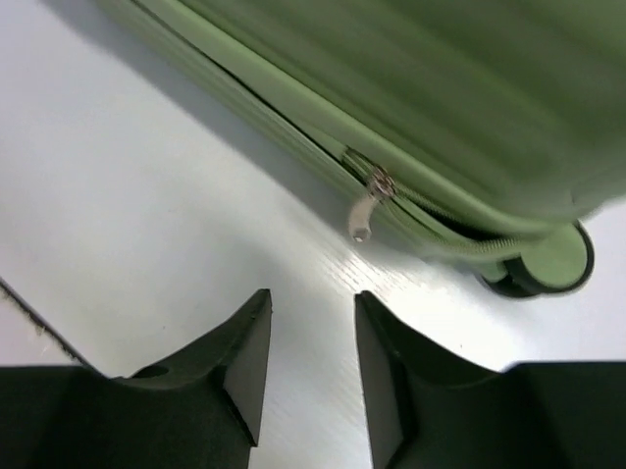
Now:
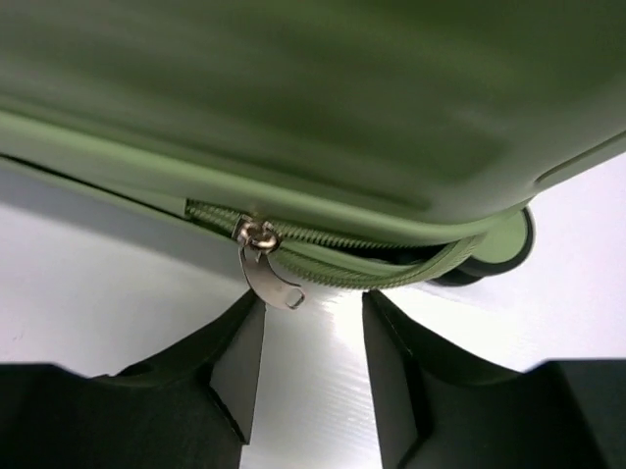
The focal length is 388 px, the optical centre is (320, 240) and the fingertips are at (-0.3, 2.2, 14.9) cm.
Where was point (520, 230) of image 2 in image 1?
[578, 258]
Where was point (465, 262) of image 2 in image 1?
[515, 262]
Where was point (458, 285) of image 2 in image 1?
[509, 296]
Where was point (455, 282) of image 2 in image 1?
[507, 292]
